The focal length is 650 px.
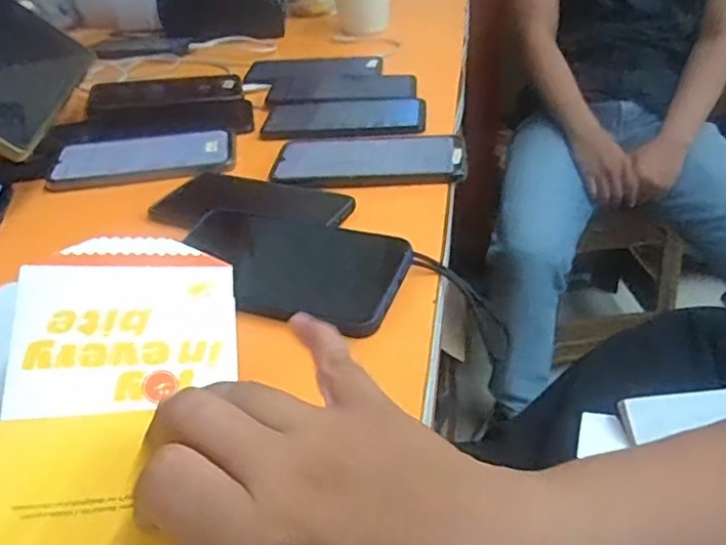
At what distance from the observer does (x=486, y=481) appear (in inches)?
8.67

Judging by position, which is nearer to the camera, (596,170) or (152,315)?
(152,315)

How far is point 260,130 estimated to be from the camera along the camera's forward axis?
0.657 m

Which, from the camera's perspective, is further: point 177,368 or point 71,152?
point 71,152

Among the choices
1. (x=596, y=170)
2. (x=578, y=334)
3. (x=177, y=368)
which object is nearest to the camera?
(x=177, y=368)

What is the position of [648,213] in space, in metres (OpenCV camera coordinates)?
(0.530, -0.110, 1.207)

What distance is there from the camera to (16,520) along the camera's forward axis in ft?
0.729

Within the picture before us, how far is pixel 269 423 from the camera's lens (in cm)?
22.6

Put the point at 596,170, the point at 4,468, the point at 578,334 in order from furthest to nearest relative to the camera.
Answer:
the point at 578,334
the point at 596,170
the point at 4,468

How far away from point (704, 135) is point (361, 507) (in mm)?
1212

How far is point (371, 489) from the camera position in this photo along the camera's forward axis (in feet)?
0.678

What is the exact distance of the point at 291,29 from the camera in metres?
0.998

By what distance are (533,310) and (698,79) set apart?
1.754ft

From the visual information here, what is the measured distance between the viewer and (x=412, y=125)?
0.639 metres

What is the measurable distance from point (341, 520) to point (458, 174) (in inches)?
15.65

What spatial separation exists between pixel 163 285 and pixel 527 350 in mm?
969

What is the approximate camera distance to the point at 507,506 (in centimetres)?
21.7

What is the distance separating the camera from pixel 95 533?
0.730 ft

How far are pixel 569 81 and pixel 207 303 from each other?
1.070 meters

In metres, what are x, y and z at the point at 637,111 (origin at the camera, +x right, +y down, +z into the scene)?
(0.511, -0.301, 1.211)

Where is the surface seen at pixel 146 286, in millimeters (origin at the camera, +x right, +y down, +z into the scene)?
(-116, 7, 348)

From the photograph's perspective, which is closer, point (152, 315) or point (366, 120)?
point (152, 315)

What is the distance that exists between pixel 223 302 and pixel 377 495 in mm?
179
